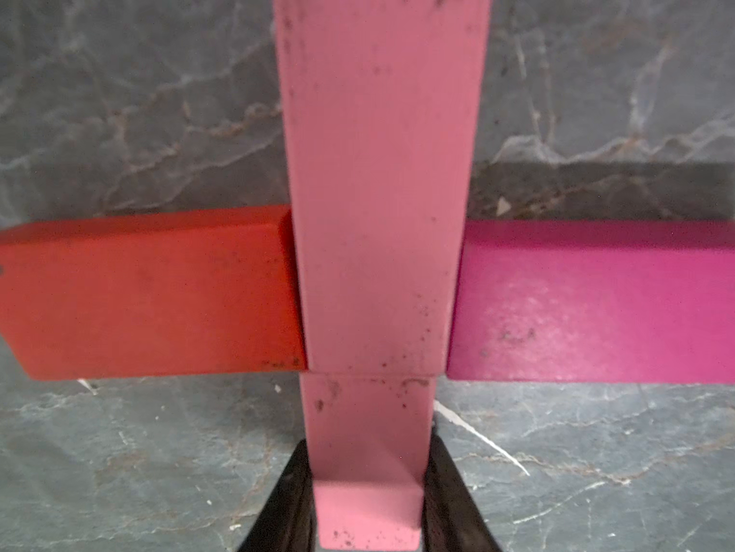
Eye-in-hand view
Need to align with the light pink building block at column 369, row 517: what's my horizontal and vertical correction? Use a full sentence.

The alignment correction needed for the light pink building block at column 369, row 517 in the tool frame is 0.0 cm left and 0.2 cm down.

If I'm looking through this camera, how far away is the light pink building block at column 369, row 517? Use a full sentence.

From the look of it, the light pink building block at column 369, row 517 is 8.4 cm from the camera.

